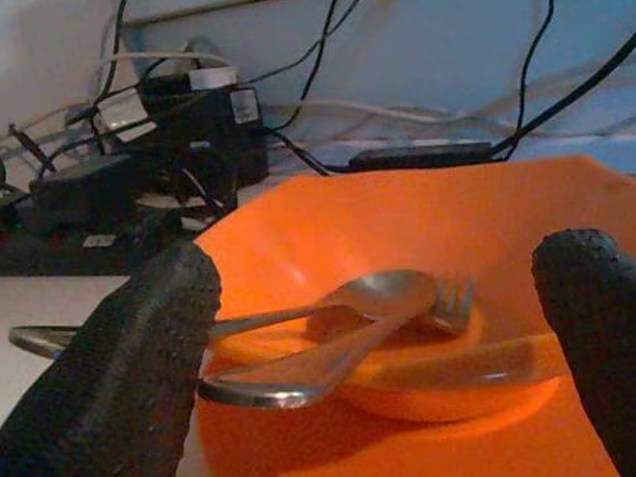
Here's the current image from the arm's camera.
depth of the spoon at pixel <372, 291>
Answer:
23.5 centimeters
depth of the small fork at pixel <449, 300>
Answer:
22.4 centimeters
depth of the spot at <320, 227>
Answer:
27.3 centimeters
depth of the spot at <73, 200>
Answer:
36.3 centimeters
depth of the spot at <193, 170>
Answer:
52.7 centimeters
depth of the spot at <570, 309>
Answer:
8.9 centimeters
